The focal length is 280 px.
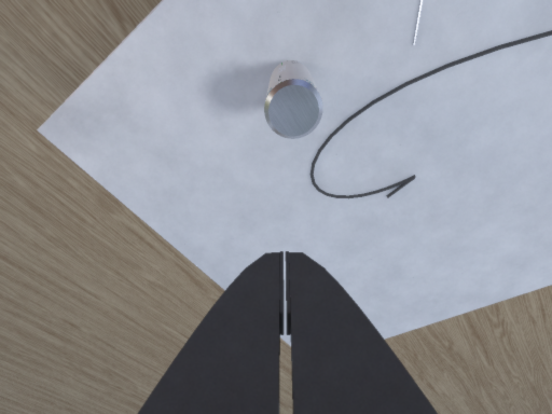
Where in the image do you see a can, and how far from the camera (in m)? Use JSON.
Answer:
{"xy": [292, 101], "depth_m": 0.247}

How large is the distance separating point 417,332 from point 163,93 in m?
2.310

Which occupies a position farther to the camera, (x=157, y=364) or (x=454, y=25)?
(x=157, y=364)

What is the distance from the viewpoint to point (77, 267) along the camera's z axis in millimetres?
1759

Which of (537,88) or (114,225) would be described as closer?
(537,88)

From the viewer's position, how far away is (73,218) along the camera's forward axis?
1543mm

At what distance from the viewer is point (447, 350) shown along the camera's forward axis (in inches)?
85.70

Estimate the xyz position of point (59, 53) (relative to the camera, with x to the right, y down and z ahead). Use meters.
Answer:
(-0.836, -0.594, 1.094)

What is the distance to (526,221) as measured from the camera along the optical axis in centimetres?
47.6

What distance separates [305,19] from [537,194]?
44.3 centimetres

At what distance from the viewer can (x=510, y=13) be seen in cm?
31.8

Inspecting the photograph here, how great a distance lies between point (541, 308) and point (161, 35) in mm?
2595

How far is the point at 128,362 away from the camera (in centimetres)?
238.9

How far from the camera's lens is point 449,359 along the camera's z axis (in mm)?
2244

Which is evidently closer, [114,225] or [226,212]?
[226,212]

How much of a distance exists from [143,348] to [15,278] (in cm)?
101.4

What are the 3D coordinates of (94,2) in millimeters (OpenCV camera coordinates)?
(-643, -724, 1002)

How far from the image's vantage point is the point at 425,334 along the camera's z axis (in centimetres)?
206.6
